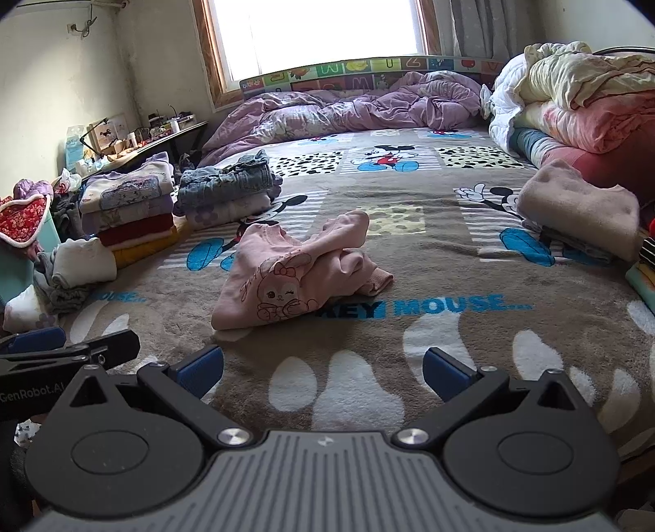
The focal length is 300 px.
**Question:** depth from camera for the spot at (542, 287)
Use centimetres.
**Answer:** 34.6cm or so.

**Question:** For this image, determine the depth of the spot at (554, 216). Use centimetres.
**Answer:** The depth is 40.2cm.

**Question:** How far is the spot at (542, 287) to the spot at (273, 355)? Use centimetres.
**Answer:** Approximately 37.4cm.

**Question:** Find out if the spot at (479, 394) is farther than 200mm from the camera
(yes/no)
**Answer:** No.

